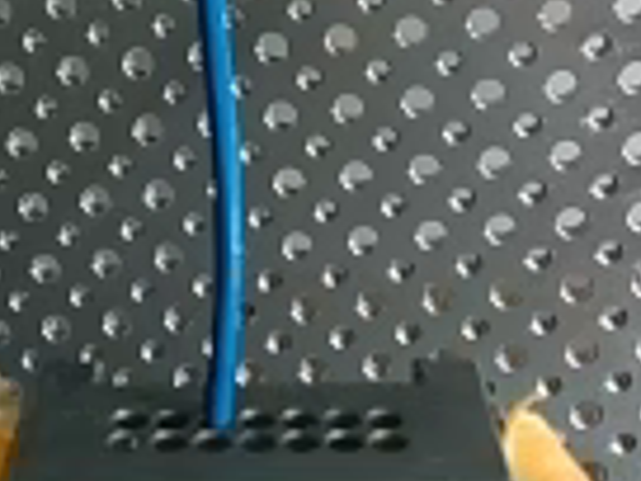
From where the picture was taken, point (520, 181) is about 0.413 m away.
The segment joining point (431, 238) and point (209, 266) has a length of 0.068 m.
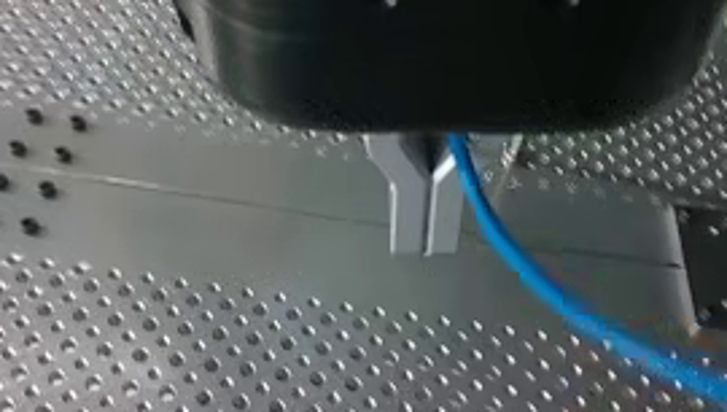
From where the picture was taken, point (205, 179) is about 0.548 m away.
The segment joining point (205, 179) and point (74, 216) has a length of 0.086 m.
